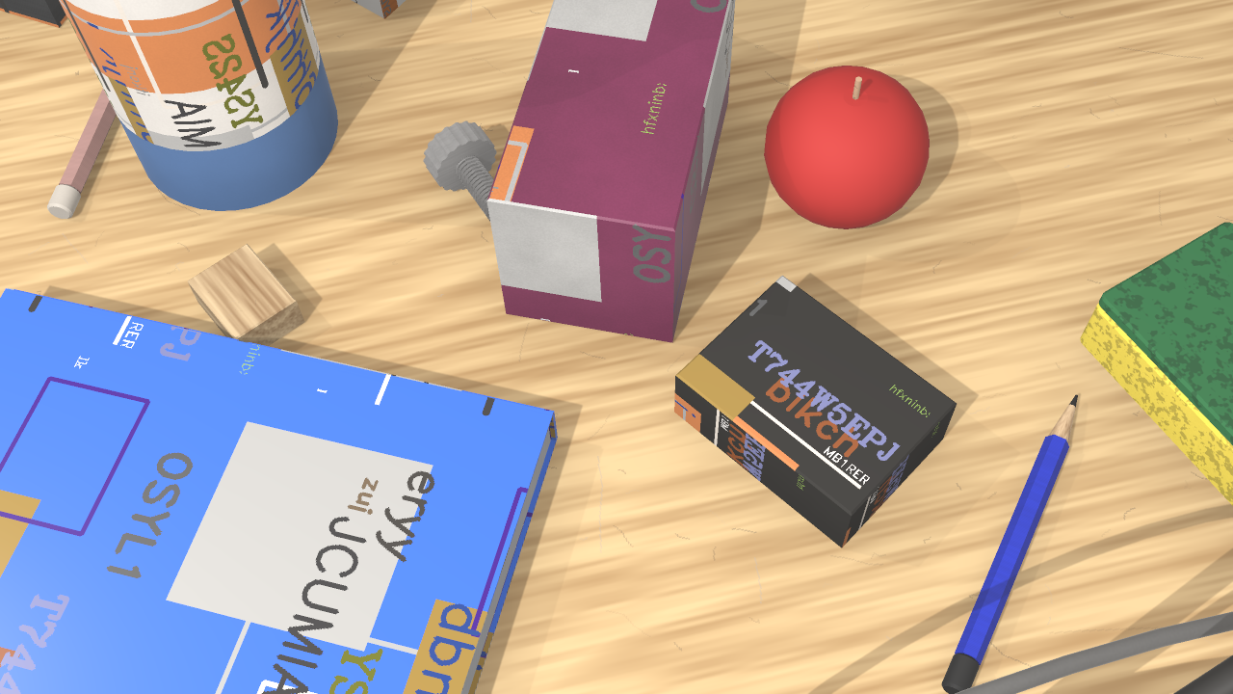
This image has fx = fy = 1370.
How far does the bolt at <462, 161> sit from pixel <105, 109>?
Just about 16.7 cm.
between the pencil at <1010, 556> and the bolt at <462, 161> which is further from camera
The bolt is more distant.
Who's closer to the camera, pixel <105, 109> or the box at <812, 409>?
The box at <812, 409>, by the look of it.
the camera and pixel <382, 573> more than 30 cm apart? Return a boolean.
true
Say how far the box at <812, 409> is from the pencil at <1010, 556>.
Best guess: 8.7 cm.
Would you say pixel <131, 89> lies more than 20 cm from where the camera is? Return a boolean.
true
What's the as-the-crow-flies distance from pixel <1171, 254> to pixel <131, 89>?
Approximately 40.3 cm.
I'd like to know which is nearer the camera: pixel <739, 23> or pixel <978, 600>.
Pixel <978, 600>.
